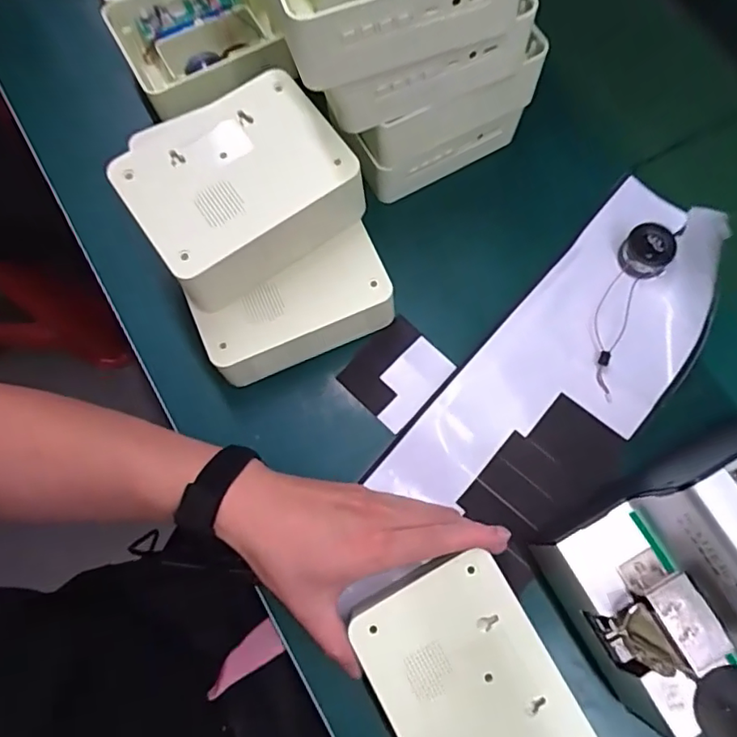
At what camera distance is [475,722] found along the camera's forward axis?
1.068 ft

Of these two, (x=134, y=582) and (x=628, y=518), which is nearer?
(x=628, y=518)

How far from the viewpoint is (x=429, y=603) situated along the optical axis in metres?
0.35

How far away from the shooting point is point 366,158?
424 mm

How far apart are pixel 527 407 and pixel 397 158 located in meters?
0.21

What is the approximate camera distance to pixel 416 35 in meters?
0.33

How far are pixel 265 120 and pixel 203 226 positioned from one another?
0.09m

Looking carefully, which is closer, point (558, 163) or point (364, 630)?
point (364, 630)

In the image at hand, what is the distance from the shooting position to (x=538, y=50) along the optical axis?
408 mm

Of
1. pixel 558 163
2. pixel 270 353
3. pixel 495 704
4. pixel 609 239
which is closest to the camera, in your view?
pixel 495 704

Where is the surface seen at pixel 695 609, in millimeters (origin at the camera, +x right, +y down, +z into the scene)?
(176, 130, 294)

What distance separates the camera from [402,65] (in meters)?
0.35

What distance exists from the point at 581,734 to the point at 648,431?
0.21m

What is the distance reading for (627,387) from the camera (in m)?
0.43

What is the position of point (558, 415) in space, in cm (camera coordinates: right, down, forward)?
(14.7, 3.7, 43.0)

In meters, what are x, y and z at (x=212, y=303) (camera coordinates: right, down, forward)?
(-0.107, -0.044, 0.391)

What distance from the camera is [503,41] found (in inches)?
14.33

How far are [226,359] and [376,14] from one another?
0.23 metres

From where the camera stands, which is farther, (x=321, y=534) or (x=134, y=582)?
(x=134, y=582)

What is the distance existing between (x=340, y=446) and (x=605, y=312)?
0.774 ft

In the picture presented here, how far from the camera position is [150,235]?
1.155 ft

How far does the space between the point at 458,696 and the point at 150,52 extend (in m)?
0.57

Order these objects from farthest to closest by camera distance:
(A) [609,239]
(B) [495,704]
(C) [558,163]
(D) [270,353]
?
(C) [558,163], (A) [609,239], (D) [270,353], (B) [495,704]
